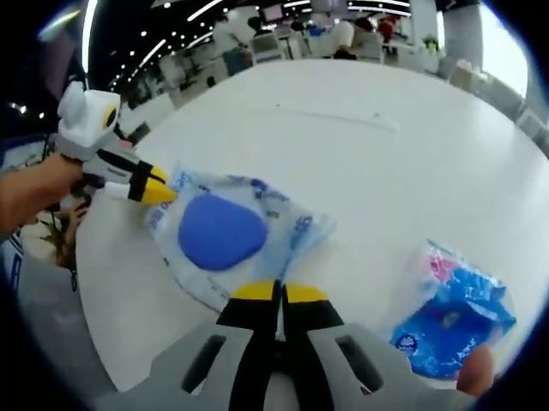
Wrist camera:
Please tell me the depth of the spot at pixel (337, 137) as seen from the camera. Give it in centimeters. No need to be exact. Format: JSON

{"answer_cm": 24}

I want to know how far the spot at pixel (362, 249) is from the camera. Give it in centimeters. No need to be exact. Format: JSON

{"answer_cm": 14}

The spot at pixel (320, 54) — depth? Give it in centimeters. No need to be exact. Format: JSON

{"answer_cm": 254}

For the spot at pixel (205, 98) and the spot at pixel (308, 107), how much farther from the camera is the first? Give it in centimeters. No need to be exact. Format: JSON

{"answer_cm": 26}

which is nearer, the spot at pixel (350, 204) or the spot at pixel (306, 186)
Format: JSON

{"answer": "spot at pixel (350, 204)"}

